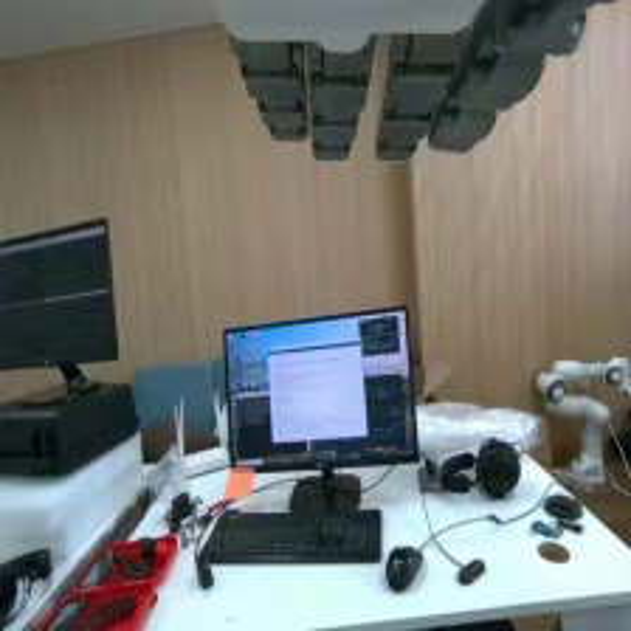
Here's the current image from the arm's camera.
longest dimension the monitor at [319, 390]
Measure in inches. 21.1 in
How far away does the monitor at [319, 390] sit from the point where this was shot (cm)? 110.1 cm
